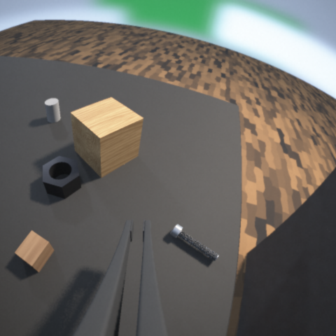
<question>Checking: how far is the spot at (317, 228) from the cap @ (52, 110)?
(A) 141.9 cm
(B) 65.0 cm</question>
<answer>(B)</answer>
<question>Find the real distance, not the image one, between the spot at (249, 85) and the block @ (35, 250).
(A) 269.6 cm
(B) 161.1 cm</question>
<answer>(A)</answer>
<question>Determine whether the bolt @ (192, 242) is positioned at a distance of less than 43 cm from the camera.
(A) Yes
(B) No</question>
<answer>(A)</answer>
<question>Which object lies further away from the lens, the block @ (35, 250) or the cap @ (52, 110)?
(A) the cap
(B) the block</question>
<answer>(A)</answer>
